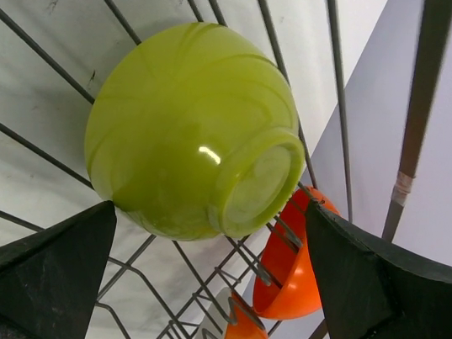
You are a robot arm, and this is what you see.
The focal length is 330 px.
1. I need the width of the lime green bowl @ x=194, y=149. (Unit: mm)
Probably around 99mm.
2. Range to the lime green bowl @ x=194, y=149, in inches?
Maybe 4.6in.
